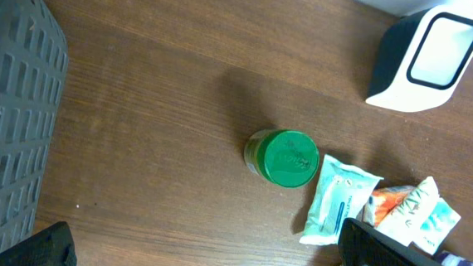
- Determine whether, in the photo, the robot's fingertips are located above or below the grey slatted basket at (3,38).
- Below.
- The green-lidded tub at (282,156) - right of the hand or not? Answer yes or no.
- Yes.
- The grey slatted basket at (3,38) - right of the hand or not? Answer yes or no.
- No.
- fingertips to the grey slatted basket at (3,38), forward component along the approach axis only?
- Roughly 4.5 inches.
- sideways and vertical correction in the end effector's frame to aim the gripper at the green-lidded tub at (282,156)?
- Right by 3.2 inches, down by 2.9 inches.
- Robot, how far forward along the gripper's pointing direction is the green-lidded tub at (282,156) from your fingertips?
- Roughly 7.4 inches.
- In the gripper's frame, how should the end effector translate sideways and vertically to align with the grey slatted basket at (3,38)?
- Left by 5.3 inches, up by 2.2 inches.
